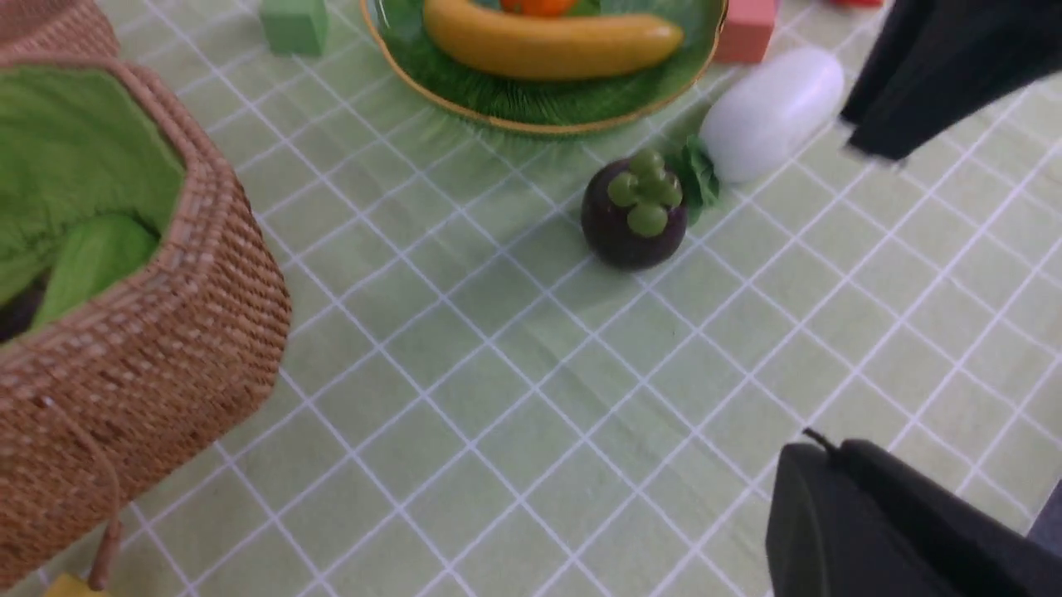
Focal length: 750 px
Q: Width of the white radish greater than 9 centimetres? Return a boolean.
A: False
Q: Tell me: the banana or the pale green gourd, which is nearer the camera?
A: pale green gourd
